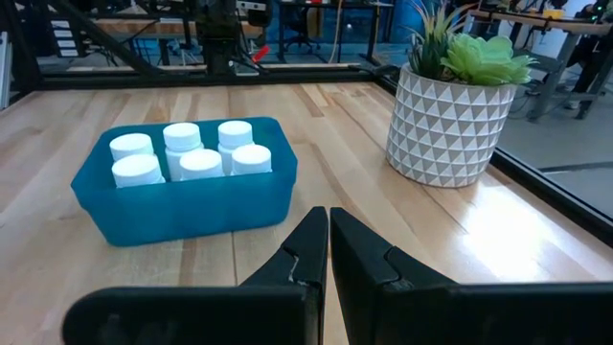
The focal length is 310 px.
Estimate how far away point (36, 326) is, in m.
0.215
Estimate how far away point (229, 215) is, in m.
0.292
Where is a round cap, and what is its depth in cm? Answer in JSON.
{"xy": [182, 133], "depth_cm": 32.0}
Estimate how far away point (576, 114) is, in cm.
311.4
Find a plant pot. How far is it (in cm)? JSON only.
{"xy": [450, 115], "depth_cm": 33.6}
